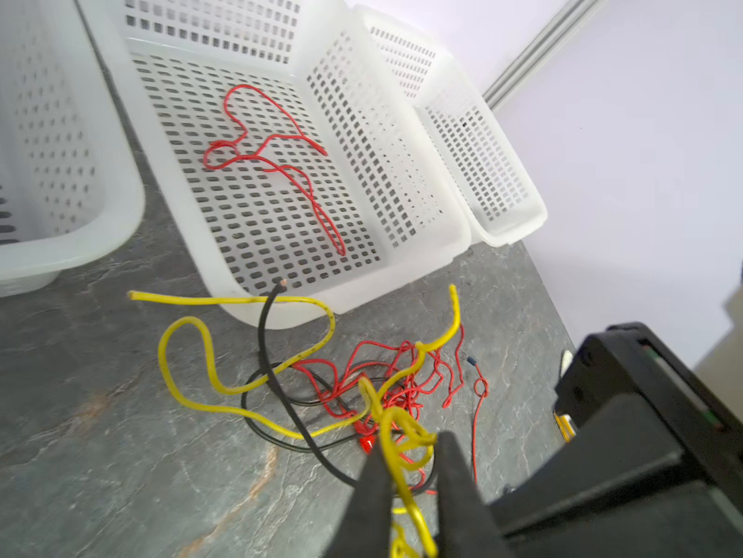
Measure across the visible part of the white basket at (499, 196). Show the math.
Actual span ≈ 35.3 cm
Edge pixels: (407, 26), (519, 239)
Span in pixels = √((519 - 407)² + (239 - 26)²) = 241 px
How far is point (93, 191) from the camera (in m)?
0.16
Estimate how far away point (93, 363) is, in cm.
19.7
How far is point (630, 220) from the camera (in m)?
0.61
